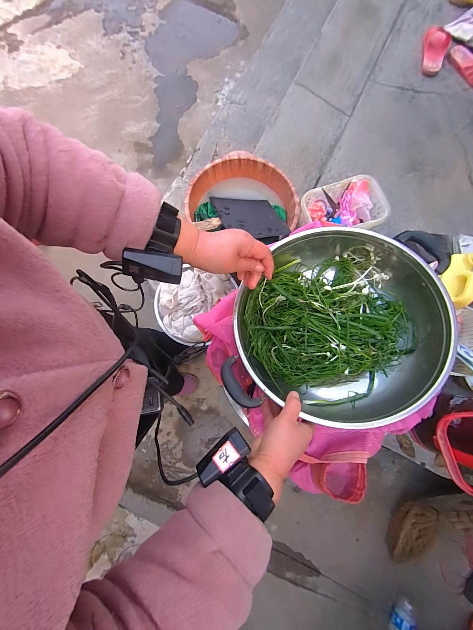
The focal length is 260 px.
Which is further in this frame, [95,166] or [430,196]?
[430,196]

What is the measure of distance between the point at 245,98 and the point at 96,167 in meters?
1.444

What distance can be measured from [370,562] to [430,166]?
61.29 inches

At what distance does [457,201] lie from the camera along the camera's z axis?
88.1 cm

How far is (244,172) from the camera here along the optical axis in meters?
0.921

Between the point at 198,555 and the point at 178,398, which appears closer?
the point at 198,555

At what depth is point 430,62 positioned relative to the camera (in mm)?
970

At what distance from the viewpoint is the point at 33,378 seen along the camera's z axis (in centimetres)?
17.2

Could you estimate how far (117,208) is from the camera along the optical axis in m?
0.275

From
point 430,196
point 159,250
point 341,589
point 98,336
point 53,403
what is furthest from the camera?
point 341,589

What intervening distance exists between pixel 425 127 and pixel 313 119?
1.449ft

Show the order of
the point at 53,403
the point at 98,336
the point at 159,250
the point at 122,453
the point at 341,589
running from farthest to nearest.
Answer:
the point at 341,589 > the point at 159,250 > the point at 122,453 > the point at 98,336 > the point at 53,403

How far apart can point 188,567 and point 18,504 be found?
0.170 metres

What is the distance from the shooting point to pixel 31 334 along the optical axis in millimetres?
178

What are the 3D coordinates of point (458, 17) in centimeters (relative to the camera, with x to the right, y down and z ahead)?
(89.6, -119.9, 103.8)

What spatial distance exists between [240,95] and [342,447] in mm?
1639

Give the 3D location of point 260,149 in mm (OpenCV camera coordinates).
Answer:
(99, -691, 1078)

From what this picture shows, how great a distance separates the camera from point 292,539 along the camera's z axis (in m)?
1.089

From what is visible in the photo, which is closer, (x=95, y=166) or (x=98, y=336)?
(x=98, y=336)

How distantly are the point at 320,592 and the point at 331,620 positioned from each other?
0.194 metres

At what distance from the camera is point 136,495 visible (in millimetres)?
1069

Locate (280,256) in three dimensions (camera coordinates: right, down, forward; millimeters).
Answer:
(93, -123, 544)

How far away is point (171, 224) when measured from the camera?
0.321m
